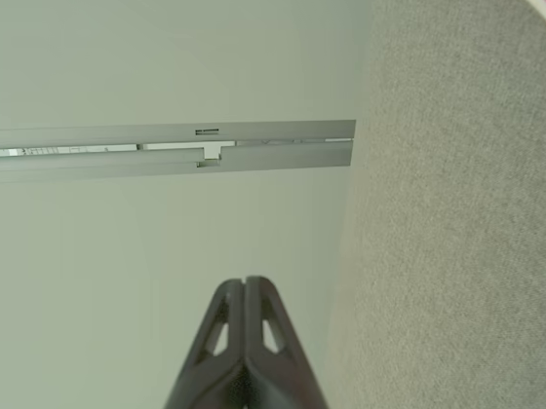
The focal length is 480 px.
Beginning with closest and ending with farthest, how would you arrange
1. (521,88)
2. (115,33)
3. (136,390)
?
(521,88) → (115,33) → (136,390)

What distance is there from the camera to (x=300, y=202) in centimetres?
74.5

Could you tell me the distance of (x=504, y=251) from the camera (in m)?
0.218

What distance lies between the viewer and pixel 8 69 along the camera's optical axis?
1.961ft

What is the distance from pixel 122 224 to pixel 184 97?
21.2 centimetres

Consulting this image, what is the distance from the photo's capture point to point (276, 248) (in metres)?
0.772

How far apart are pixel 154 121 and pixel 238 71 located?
0.132 m

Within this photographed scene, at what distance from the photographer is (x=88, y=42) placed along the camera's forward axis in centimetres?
60.3

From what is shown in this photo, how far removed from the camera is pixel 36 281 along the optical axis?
0.727 m

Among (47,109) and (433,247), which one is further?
(47,109)

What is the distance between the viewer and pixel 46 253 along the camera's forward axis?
710mm

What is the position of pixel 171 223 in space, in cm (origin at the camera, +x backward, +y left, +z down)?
(-72.3, 15.6, 2.9)

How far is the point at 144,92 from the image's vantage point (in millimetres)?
644

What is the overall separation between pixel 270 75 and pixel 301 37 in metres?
0.061

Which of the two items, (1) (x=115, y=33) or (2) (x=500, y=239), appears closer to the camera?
(2) (x=500, y=239)

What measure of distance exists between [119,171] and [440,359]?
52.9 cm

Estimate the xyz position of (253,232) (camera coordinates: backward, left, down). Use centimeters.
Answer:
(-75.3, 3.2, 4.4)

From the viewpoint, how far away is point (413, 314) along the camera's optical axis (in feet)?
1.010

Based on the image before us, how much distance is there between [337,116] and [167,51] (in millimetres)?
251

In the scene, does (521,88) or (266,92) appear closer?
(521,88)

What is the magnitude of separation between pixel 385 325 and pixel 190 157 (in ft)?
1.370

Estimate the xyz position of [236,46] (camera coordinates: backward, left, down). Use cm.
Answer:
(-64.1, 4.9, -20.4)

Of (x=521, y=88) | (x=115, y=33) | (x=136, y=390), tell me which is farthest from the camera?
(x=136, y=390)
